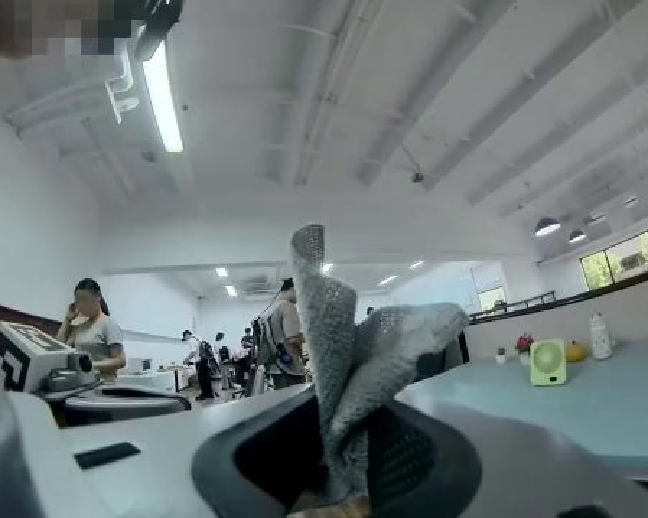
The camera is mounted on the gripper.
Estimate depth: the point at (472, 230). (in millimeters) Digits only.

4178

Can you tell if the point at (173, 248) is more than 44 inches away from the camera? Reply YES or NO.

YES.

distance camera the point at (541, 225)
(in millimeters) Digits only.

2813

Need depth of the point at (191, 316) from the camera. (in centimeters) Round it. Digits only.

592

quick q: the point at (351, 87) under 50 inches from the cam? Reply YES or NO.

NO.

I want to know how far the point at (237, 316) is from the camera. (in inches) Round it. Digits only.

240

